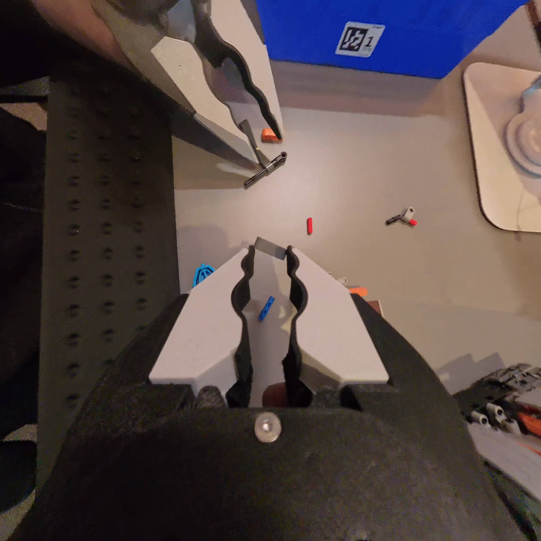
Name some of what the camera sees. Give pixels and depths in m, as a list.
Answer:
- small grey block [269, 246]: 0.152 m
- black perforated board [108, 234]: 0.186 m
- red pin [309, 225]: 0.227 m
- beam [273, 165]: 0.231 m
- black pin [402, 217]: 0.241 m

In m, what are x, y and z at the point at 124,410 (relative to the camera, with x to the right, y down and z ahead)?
(-0.036, 0.034, 0.056)

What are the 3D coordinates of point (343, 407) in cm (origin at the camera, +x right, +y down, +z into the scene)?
(2.0, 3.8, 6.4)

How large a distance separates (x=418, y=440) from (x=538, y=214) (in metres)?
0.369

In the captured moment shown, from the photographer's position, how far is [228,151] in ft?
0.769

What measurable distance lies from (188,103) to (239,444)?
20.7 cm

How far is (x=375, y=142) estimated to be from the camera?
0.259m

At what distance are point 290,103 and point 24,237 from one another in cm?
29.0

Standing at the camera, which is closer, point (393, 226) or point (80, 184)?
point (80, 184)

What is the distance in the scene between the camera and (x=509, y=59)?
0.307 meters

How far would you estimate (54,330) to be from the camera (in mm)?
170

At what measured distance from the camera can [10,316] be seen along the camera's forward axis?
0.181 meters

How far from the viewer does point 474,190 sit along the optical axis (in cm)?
26.6

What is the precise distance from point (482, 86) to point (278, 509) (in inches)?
18.02

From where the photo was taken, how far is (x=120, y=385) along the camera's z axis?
0.061 metres

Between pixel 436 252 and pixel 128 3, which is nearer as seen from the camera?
pixel 128 3

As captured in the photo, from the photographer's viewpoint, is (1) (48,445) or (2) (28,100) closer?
(1) (48,445)

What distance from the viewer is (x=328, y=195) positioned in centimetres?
24.1
